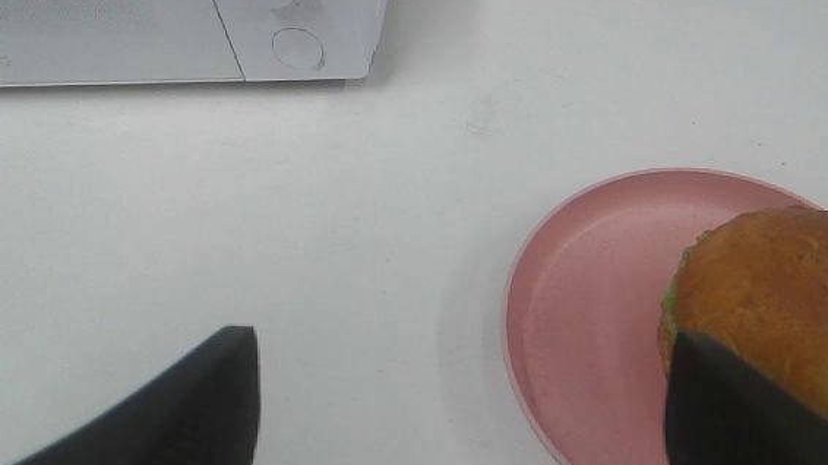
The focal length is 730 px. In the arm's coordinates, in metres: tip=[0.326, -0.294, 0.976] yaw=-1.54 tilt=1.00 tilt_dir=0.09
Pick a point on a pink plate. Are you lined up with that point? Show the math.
Pink plate: pixel (585, 307)
Where the gripper would land, going straight down: below the image
Gap right in the image ≈ 0.046 m
Gap up in the image ≈ 0.139 m
Image right, in the arm's axes = (cos(yaw), sin(yaw)) = (cos(-1.54), sin(-1.54)) = (0.031, -1.000)
Image up, in the arm's axes = (-sin(yaw), cos(yaw)) = (1.000, 0.031)
Move = gap right × image right + gap up × image up = 0.046 × (0.031, -1.000) + 0.139 × (1.000, 0.031) = (0.140, -0.042) m
Goal = tip + move = (0.326, -0.294) + (0.140, -0.042) = (0.466, -0.336) m
Length of the move = √(0.140² + (-0.042)²) = 0.146 m
Lined up (within 0.02 m)? 0.146 ≥ 0.02, so no
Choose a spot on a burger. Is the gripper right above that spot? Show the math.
Burger: pixel (803, 313)
Where the gripper would land, going straight down: below the image
Gap right in the image ≈ 0.116 m
Gap up in the image ≈ 0.079 m
Image right, in the arm's axes = (cos(yaw), sin(yaw)) = (cos(-1.54), sin(-1.54)) = (0.031, -1.000)
Image up, in the arm's axes = (-sin(yaw), cos(yaw)) = (1.000, 0.031)
Move = gap right × image right + gap up × image up = 0.116 × (0.031, -1.000) + 0.079 × (1.000, 0.031) = (0.083, -0.114) m
Goal = tip + move = (0.326, -0.294) + (0.083, -0.114) = (0.409, -0.408) m
Length of the move = √(0.083² + (-0.114)²) = 0.141 m
Lined up (within 0.02 m)? 0.141 ≥ 0.02, so no
